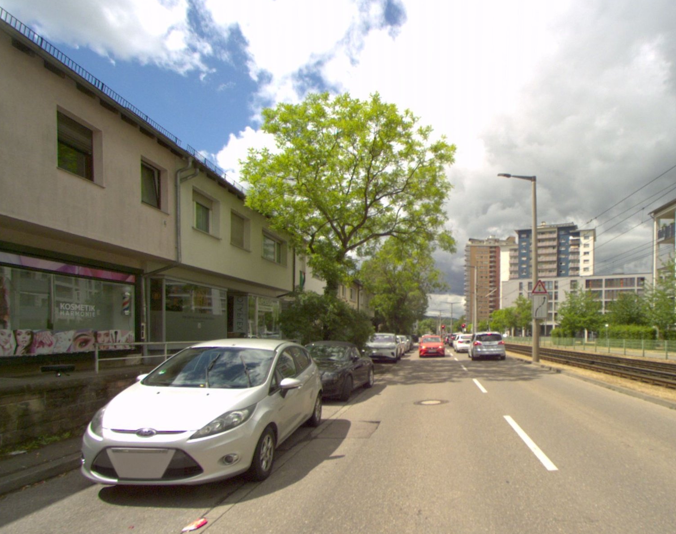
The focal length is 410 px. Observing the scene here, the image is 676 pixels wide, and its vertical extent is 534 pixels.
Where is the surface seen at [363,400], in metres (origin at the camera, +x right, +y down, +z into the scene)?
(0.68, 3.37, 10.18)

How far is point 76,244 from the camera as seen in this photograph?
35.6ft

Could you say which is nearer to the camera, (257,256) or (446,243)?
(257,256)

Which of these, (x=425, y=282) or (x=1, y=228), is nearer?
(x=1, y=228)

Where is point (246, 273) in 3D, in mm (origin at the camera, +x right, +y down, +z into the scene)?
(-3432, 390, 17948)

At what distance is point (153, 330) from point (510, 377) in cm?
1141

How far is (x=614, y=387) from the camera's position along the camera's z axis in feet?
28.4

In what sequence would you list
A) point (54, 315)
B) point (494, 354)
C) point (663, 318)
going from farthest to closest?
point (663, 318) → point (494, 354) → point (54, 315)

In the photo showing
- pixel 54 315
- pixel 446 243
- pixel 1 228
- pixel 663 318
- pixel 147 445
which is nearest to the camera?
pixel 147 445

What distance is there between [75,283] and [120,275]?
1104 millimetres

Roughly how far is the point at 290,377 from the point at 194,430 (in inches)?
72.2

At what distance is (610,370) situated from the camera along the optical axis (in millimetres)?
13717

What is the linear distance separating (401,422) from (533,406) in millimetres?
2959

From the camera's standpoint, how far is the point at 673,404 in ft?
21.6

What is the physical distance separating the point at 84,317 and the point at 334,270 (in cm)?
795

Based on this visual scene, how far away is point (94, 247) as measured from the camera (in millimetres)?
11153

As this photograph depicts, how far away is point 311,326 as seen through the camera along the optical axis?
16.3 meters

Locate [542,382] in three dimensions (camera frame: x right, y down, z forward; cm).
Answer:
(625, 345, 1115)

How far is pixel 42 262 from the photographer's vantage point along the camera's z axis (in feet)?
33.8

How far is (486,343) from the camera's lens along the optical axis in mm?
20544

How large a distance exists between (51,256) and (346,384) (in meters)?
7.20

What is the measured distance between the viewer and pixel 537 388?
1001cm

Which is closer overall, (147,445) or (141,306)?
(147,445)
